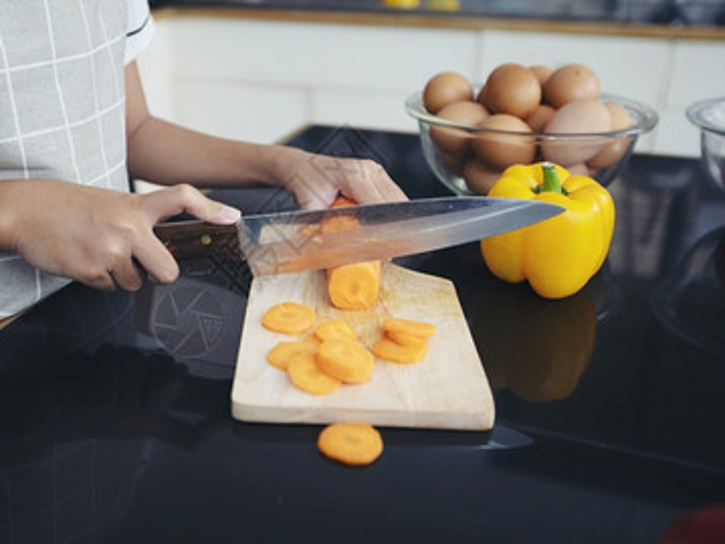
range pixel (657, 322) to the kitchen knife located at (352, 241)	196 mm
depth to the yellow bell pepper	738 mm
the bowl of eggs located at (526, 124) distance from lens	875 mm
